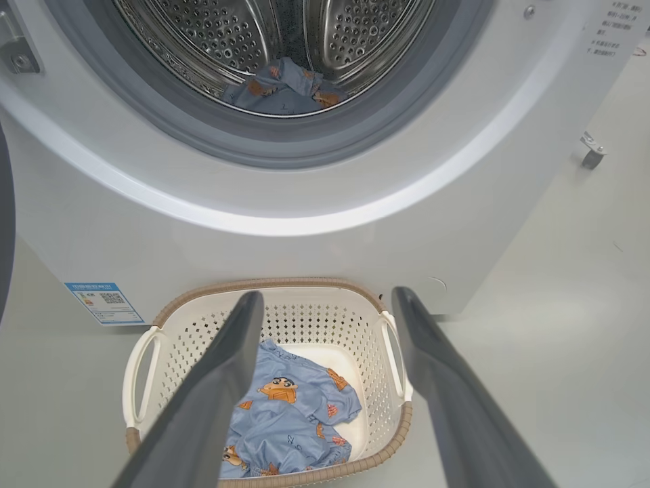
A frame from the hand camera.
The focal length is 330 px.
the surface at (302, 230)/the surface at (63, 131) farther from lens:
the surface at (302, 230)
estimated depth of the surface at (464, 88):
295 millimetres
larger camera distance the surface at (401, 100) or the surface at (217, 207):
the surface at (217, 207)
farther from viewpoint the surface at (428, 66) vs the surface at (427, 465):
the surface at (427, 465)
